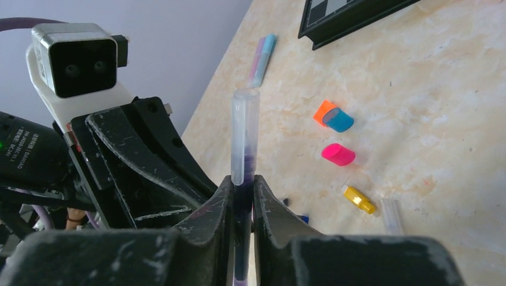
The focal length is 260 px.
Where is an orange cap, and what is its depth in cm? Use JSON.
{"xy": [327, 105], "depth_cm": 34.4}
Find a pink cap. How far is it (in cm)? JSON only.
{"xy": [339, 155], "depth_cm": 29.0}
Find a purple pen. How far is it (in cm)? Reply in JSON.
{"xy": [262, 40], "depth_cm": 56.1}
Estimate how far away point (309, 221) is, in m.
0.32
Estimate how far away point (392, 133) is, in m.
0.27
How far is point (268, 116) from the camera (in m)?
0.47
